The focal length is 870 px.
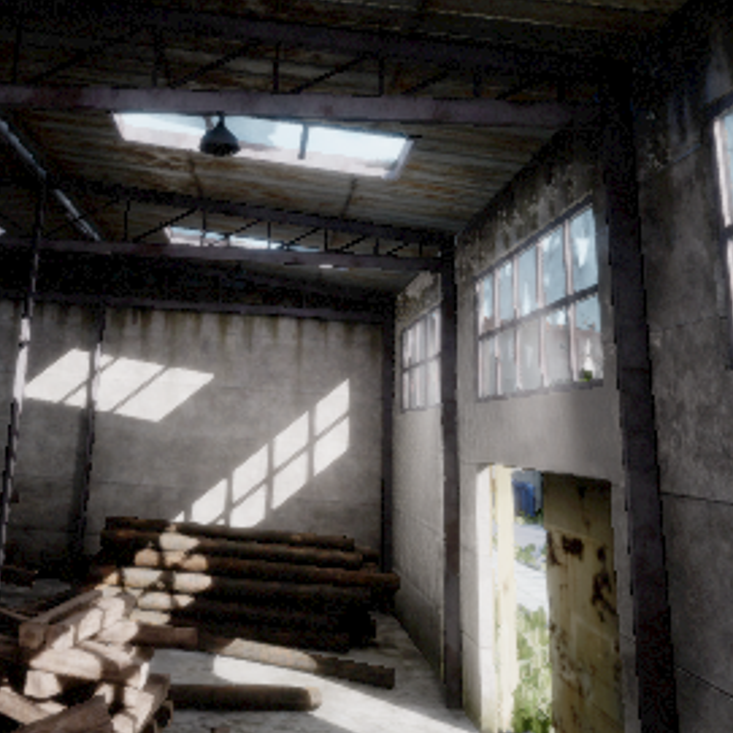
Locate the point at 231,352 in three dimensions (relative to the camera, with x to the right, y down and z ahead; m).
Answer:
(-3.74, -0.37, 24.08)

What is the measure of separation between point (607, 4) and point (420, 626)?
14919mm

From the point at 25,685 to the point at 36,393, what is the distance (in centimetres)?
1421

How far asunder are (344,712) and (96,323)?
1267 centimetres

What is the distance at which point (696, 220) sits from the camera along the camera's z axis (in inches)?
306

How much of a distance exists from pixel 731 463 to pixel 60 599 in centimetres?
1634

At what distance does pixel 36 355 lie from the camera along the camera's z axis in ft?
76.8

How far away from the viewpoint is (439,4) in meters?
8.02

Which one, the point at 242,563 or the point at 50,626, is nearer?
the point at 50,626

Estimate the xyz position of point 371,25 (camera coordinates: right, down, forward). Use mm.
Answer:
(93, -3445, 8559)

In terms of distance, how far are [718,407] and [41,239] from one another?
12.4m

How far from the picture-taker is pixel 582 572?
11.3m

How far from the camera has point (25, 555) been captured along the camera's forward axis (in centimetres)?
2307

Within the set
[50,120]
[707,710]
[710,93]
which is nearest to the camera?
[710,93]

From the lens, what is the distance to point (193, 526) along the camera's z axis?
20079mm

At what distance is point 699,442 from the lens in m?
7.92

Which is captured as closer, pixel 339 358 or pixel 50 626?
pixel 50 626

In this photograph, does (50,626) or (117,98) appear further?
(50,626)

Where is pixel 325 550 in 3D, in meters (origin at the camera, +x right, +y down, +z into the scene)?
(-1.04, 3.83, 20.24)

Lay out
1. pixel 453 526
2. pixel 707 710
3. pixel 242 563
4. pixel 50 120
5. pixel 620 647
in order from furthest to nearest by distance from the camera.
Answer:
pixel 242 563 > pixel 453 526 > pixel 50 120 > pixel 620 647 > pixel 707 710

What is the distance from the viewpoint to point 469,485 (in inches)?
621

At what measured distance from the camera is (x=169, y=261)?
23.9m

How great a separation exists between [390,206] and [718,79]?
8.46 metres
